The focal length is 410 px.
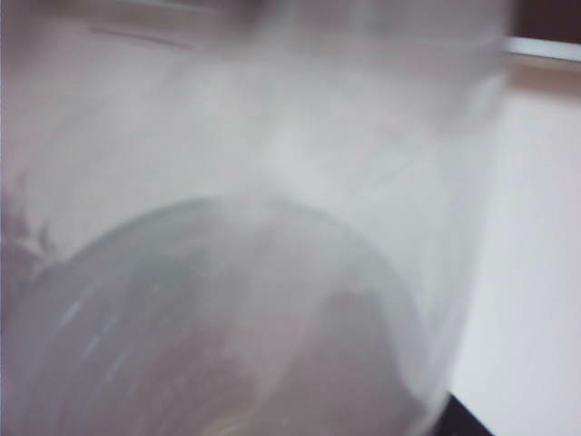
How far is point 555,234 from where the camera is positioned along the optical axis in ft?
0.83

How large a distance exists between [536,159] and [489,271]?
132mm

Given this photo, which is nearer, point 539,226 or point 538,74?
point 539,226

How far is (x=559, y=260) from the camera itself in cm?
23.7

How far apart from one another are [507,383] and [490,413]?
0.02 m

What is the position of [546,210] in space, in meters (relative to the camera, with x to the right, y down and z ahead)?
(0.163, -0.004, 0.271)

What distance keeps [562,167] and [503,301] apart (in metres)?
0.15

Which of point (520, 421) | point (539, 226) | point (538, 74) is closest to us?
point (520, 421)

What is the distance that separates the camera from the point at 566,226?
25.8 cm

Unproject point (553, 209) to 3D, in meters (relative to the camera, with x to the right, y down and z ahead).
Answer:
(0.168, -0.005, 0.270)

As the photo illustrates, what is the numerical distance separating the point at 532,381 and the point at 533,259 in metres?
0.08

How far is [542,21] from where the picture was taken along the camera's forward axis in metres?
0.44

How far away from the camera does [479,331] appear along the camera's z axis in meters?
0.20

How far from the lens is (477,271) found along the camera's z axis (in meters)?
0.23

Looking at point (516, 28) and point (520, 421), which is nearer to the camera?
point (520, 421)

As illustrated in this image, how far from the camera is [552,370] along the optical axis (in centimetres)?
18.8

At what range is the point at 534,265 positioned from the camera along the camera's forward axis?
23.5 centimetres

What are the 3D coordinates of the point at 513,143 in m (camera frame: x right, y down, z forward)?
(0.174, -0.058, 0.332)

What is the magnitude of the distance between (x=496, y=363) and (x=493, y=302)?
0.04m

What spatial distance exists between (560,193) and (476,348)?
0.15 metres

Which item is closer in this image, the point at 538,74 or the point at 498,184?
the point at 498,184

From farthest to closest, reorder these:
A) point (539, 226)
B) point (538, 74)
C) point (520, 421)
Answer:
point (538, 74)
point (539, 226)
point (520, 421)

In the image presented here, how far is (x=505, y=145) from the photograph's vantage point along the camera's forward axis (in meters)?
0.33
